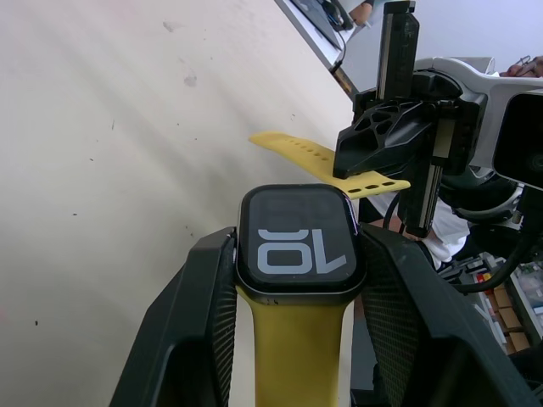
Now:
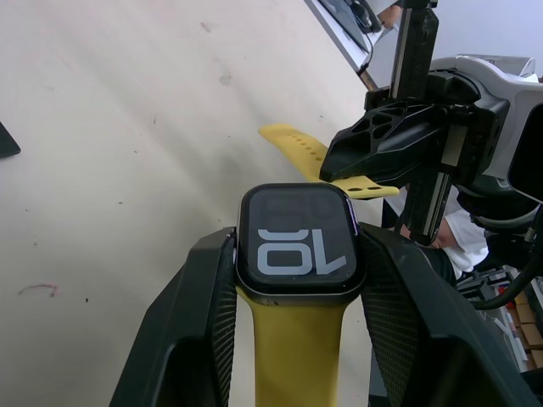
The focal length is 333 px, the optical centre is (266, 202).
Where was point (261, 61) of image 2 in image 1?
[229, 61]
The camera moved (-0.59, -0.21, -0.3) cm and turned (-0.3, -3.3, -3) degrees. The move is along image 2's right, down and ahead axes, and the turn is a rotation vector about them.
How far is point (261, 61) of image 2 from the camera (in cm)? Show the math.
Match in image 1: (229, 61)
Lens distortion: small
Corrected for the turn = (229, 61) rotated by (0.3, 3.3, 3) degrees = (256, 58)
Parallax in x = 256 - 261 = -5 px, too small to triangulate
Depth ~ 33.1 cm
